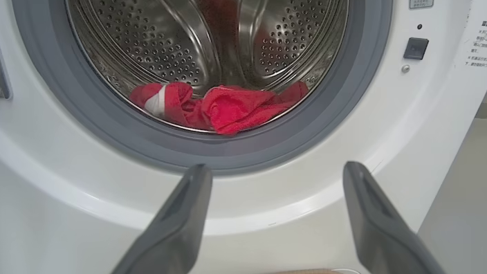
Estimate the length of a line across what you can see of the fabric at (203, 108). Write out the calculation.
Physical size ≈ 17.5 cm
Edge pixels: (144, 108), (289, 108)
Size in pixels = 289 - 144 = 145 px
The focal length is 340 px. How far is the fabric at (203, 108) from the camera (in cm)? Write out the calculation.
Depth = focal length · physical size / size in pixels = 340 · 17.5 / 145 = 41.0 cm
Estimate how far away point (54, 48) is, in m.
0.295
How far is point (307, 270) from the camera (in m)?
0.498
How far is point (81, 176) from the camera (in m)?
0.370
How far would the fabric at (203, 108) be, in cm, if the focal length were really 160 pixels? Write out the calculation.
Depth = focal length · physical size / size in pixels = 160 · 17.5 / 145 = 19.3 cm
